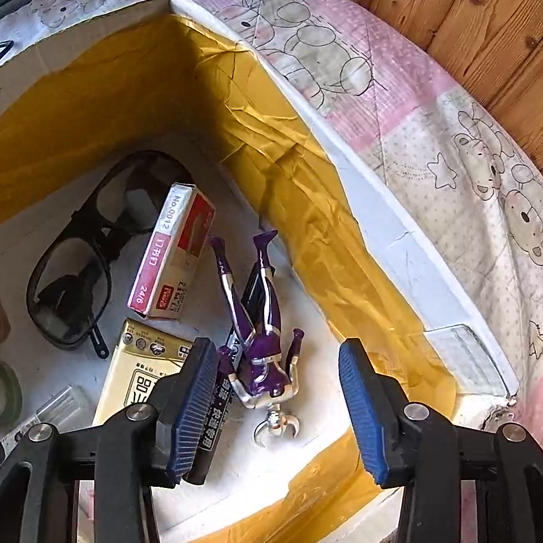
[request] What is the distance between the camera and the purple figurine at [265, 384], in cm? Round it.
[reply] 16 cm.
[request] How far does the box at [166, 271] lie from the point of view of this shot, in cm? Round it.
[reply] 16 cm.
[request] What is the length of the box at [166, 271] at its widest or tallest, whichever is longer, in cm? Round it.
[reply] 7 cm.
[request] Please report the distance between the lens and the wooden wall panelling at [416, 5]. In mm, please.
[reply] 269 mm.
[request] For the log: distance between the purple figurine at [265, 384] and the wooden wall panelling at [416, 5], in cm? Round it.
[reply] 38 cm.
